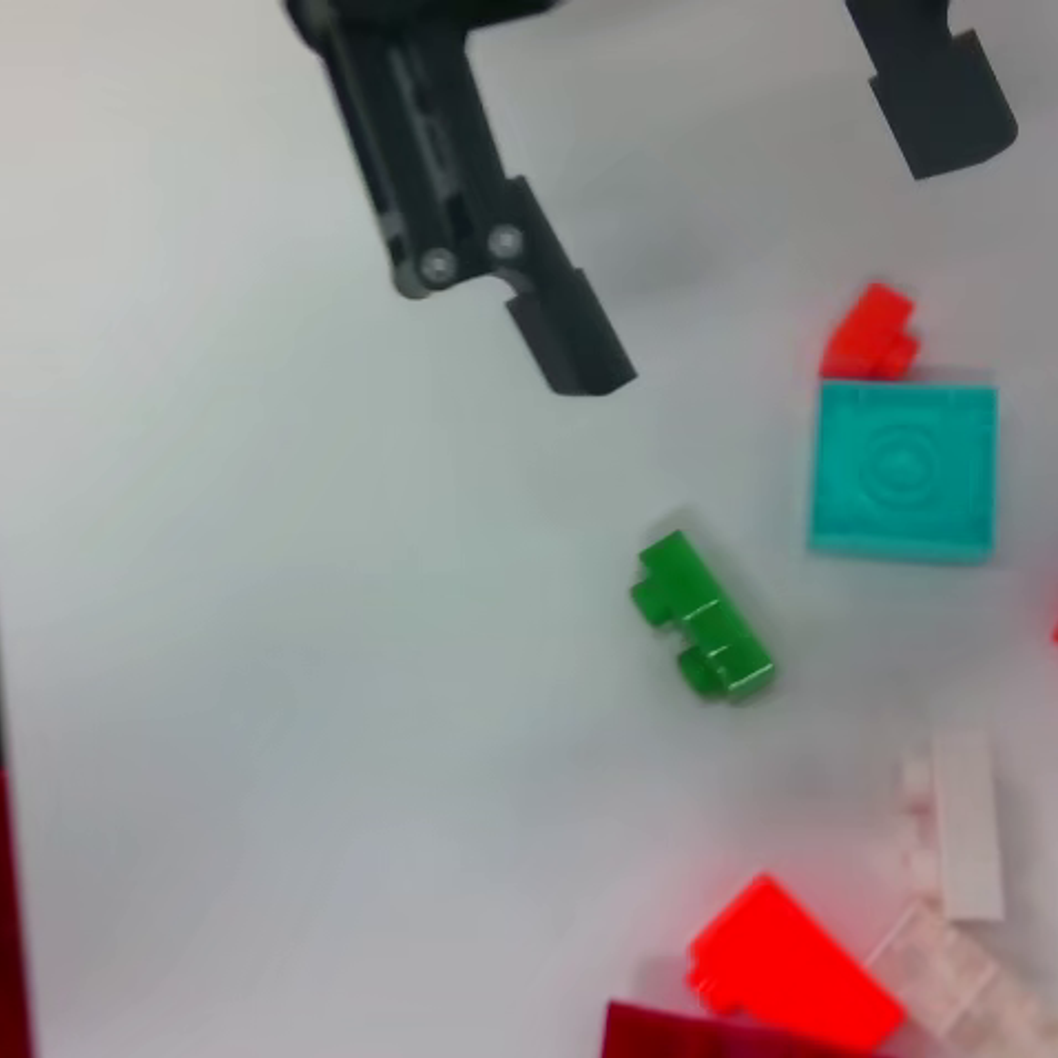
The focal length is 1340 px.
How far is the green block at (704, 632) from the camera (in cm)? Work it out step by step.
Physical span ≈ 3.2 cm
Edge pixels: (647, 546), (747, 696)
Apparent span = √((747 - 647)² + (696 - 546)²) = 180 px
Depth = focal length · physical span / apparent span = 1340 · 3.2 / 180 = 23.8 cm
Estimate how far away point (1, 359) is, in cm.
30.2
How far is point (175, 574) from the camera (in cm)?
27.8
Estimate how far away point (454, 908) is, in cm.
24.8
